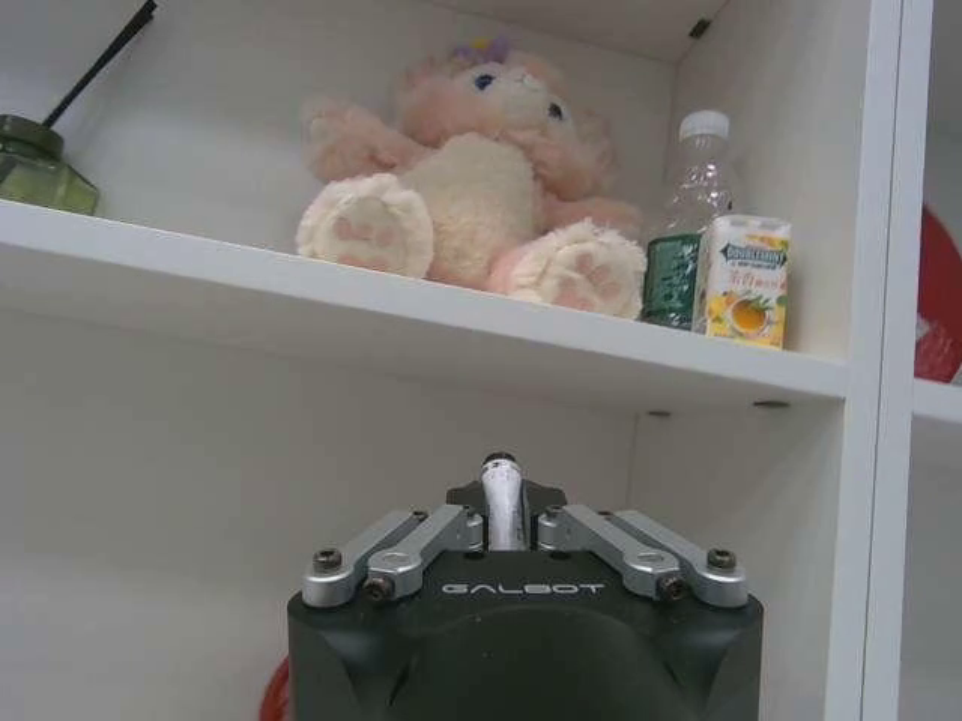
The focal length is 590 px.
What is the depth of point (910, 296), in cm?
29.6
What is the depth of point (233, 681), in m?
0.440
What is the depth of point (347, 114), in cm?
40.9
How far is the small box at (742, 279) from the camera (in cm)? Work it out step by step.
Physical size ≈ 4.4 cm
Endpoints: (700, 275), (786, 284)
Size in the image = √((786 − 700)² + (284 − 275)²) = 86 px
Distance = focal length × physical size / size in the image = 590 × 4.4 / 86 = 30.2 cm
